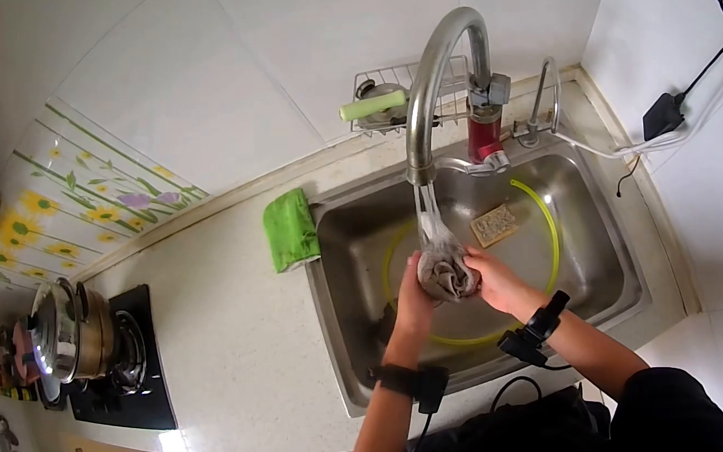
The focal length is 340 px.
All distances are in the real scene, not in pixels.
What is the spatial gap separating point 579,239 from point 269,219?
681mm

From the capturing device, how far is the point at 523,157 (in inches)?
23.76

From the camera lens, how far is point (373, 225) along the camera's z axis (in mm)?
822

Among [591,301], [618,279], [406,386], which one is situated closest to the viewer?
[406,386]

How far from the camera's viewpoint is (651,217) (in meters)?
0.48

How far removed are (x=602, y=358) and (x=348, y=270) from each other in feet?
1.97

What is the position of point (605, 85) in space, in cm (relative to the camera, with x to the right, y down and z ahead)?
(47.6, -27.7, 50.6)

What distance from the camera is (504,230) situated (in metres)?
0.74

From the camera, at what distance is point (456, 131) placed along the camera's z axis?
0.66 meters

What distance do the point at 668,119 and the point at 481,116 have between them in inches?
11.23

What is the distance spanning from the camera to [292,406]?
605 mm

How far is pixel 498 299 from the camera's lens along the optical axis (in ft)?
1.41

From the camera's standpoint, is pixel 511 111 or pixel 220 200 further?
pixel 220 200

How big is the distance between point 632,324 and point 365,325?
58.8 centimetres

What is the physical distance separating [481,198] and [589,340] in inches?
19.05

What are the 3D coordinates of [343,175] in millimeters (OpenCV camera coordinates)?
(-39, -107, 717)

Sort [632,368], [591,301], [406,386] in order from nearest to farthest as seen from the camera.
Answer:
[632,368] < [406,386] < [591,301]

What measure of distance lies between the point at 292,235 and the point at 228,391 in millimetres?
378

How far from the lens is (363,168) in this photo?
707mm

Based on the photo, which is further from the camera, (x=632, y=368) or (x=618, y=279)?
(x=618, y=279)

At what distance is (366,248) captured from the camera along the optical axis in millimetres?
840

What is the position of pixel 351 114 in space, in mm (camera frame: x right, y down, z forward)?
(-16, -154, 460)

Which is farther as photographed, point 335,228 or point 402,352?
point 335,228
